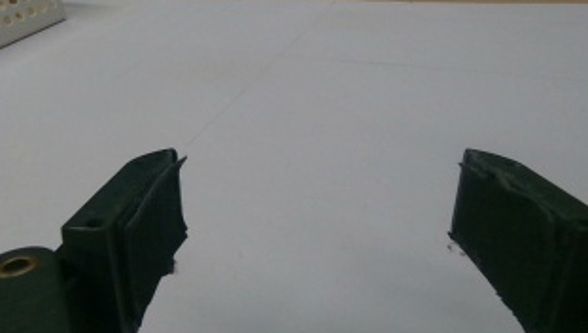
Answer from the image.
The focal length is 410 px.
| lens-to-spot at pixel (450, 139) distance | 23 centimeters |
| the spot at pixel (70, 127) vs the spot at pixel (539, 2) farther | The spot at pixel (539, 2) |
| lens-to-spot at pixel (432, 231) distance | 18 centimeters |
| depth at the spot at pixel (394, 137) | 23 centimeters |
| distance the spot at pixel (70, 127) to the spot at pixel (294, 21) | 23 centimeters |
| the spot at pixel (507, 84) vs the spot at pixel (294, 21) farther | The spot at pixel (294, 21) |
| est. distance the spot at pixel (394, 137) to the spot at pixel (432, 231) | 7 centimeters |
